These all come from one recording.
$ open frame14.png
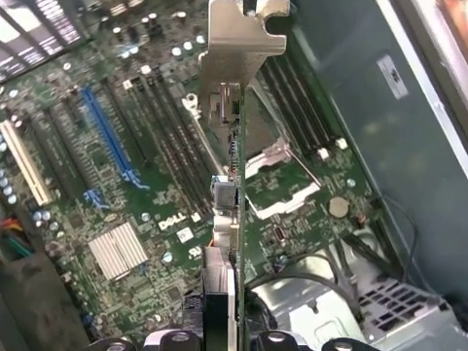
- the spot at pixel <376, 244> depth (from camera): 41 cm.
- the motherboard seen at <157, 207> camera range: 37 cm.
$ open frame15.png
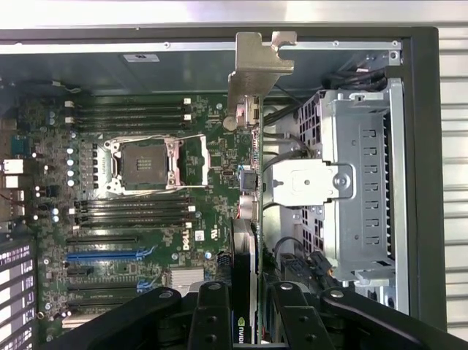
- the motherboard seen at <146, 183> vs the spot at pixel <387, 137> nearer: The spot at pixel <387, 137>.
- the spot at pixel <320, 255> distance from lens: 29 cm.
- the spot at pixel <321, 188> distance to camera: 30 cm.
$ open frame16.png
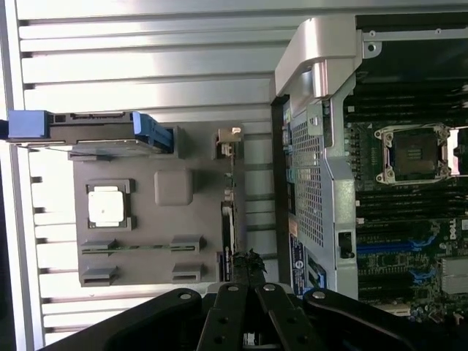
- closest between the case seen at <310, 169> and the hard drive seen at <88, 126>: The hard drive.
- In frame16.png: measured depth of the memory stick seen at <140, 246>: 36 cm.
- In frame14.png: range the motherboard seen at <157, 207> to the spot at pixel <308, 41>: 22 cm.
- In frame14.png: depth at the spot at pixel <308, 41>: 38 cm.
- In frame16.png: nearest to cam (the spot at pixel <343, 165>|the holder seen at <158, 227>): The spot at pixel <343, 165>.
